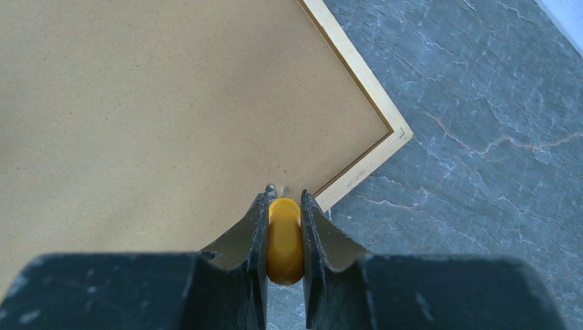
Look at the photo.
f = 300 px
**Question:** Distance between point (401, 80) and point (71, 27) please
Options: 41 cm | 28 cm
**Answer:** 28 cm

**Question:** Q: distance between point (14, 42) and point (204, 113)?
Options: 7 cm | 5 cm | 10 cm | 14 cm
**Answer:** 14 cm

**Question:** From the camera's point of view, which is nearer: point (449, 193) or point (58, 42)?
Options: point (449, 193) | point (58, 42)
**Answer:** point (58, 42)

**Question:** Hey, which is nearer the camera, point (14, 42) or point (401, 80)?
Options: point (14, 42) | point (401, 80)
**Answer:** point (14, 42)

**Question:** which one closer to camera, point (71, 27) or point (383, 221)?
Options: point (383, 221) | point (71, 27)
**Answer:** point (71, 27)

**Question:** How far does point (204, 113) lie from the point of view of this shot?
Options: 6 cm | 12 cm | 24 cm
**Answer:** 24 cm

